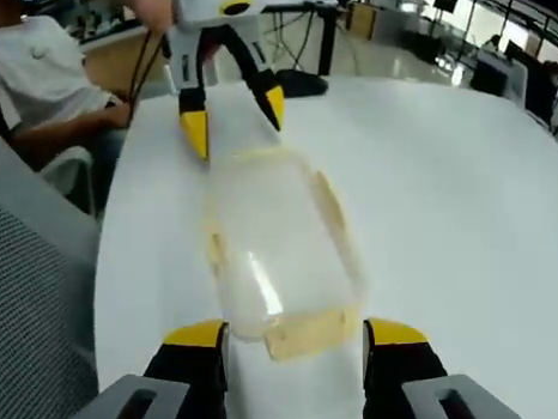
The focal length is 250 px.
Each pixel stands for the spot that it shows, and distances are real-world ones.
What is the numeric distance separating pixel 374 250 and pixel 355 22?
5009 mm

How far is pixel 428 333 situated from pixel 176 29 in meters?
0.337

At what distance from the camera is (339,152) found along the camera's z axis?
28.9 cm

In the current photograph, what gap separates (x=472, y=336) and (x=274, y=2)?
59.8cm

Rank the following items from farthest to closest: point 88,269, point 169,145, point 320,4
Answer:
point 320,4 > point 169,145 > point 88,269

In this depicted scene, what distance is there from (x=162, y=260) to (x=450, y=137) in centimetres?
44.1

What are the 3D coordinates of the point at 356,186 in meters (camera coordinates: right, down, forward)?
(0.080, -0.024, 0.254)

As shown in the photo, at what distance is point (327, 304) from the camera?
0.577 feet

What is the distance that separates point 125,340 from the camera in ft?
0.483

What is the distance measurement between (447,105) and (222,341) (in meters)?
0.584

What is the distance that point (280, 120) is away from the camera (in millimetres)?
261

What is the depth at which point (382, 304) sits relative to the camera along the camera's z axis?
0.573 feet

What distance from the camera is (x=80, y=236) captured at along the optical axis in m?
0.189

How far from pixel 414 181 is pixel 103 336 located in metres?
0.346

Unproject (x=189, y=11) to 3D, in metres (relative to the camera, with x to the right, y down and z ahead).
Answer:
(-0.076, -0.162, 0.152)

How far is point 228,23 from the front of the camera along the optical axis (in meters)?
0.190

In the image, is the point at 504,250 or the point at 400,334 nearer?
the point at 400,334

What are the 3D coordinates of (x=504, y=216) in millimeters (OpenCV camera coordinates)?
(294, 12, 235)

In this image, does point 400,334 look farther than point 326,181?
No

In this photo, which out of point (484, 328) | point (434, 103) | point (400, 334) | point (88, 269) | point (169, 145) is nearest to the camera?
point (400, 334)

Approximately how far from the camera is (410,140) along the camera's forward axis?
318 mm

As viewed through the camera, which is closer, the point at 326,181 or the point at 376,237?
the point at 376,237

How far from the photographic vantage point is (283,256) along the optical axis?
201 mm
